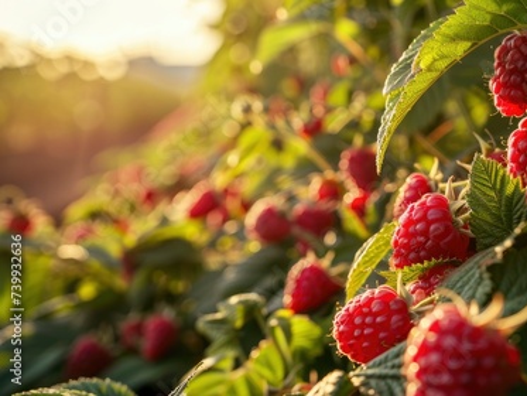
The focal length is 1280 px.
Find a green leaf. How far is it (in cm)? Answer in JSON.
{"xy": [493, 202], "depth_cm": 30.4}
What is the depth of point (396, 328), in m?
0.310
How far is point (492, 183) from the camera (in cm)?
30.9
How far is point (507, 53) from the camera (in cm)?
32.4
